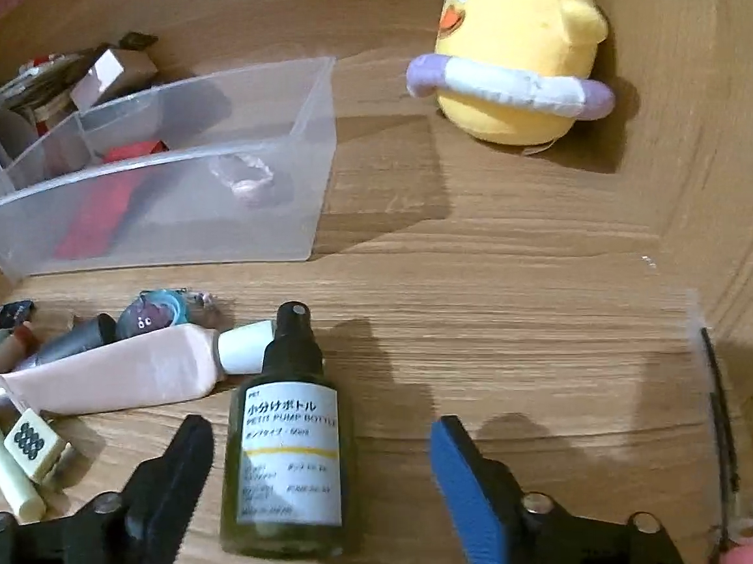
Prompt: If air were blown at the yellow plush chick from the photo's middle outward, which way would the yellow plush chick be pushed, right or left?
Response: Right.

Prompt: Would it be a mistake to describe the small green pump bottle at pixel [292, 444] as being to the right of the yellow plush chick in this photo?
Response: Yes.

Prompt: With two side-by-side cameras at this spot, which would have the bigger pixel offset between views: the yellow plush chick or the small green pump bottle at pixel [292, 444]?
Response: The small green pump bottle.

Prompt: Scanning the photo from top to bottom, do you reach the yellow plush chick before the small green pump bottle at pixel [292, 444]?
Response: Yes.

Prompt: Advising a photographer using on-camera flash on two matching objects: which risks being overexposed, the small green pump bottle at pixel [292, 444] or the yellow plush chick?
Response: The small green pump bottle.

